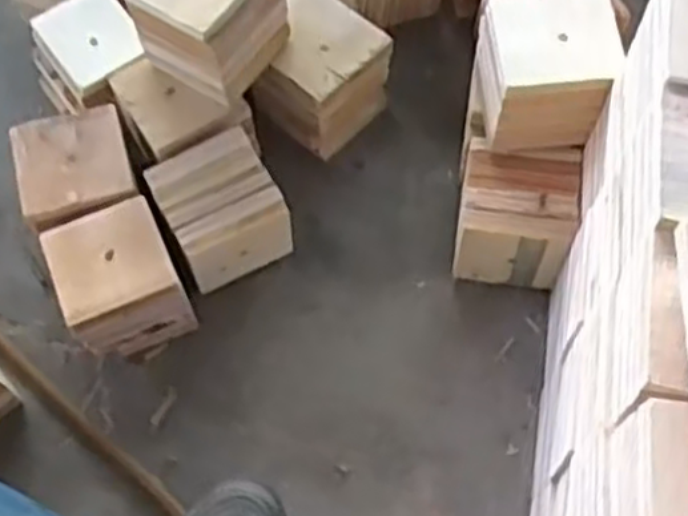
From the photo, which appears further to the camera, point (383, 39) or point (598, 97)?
point (383, 39)

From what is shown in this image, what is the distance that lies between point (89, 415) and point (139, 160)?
221mm

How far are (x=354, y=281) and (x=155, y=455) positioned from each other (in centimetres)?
22.9

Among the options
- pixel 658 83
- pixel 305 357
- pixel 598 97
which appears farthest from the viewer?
pixel 305 357

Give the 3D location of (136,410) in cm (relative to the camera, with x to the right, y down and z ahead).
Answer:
(-17.5, 12.8, 80.7)

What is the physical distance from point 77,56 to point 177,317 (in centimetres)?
26.4

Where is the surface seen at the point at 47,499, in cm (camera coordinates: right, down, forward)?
(-23.7, 19.3, 76.1)

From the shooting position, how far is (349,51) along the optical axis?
85.0cm

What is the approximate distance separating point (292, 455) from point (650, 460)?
37.7 centimetres

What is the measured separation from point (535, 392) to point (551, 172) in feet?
0.600

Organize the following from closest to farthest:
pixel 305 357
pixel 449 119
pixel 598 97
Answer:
pixel 598 97
pixel 305 357
pixel 449 119

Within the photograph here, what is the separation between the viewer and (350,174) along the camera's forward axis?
909 mm

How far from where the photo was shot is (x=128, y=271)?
2.517 ft

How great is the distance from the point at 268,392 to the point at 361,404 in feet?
0.261

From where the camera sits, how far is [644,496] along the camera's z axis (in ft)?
1.563

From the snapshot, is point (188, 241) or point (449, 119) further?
point (449, 119)

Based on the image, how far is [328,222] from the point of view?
88.5 cm

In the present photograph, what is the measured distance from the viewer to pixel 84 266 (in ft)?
2.529

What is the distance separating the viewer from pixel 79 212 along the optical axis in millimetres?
796

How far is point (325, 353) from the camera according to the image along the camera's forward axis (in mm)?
832

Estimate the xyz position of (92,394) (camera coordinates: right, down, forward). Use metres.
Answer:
(-0.214, 0.116, 0.817)

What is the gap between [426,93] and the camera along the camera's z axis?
0.967 m

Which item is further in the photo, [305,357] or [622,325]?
[305,357]
